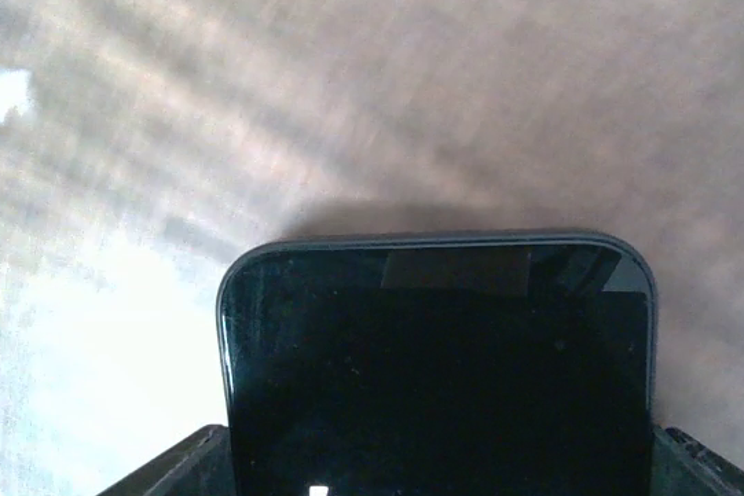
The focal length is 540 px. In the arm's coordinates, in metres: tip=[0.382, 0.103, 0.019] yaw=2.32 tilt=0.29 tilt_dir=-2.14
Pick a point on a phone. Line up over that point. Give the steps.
Phone: at (440, 427)
Where the gripper would land: (442, 460)
Offset right in the picture: about 0.000 m
Offset up in the picture: about 0.009 m
Picture right, in the arm's axes = (cos(yaw), sin(yaw)) = (cos(2.32), sin(2.32)) = (-0.681, 0.732)
Picture up, in the arm's axes = (-sin(yaw), cos(yaw)) = (-0.732, -0.681)
Move = offset right * picture right + offset up * picture up = 0.000 * (-0.681, 0.732) + 0.009 * (-0.732, -0.681) = (-0.007, -0.006) m
Goal = tip + move = (0.382, 0.103) + (-0.007, -0.006) = (0.375, 0.097) m
Distance to move = sqrt((-0.007)^2 + (-0.006)^2) = 0.009 m
Lined up to begin with (within 0.02 m)? 0.009 < 0.02, so yes
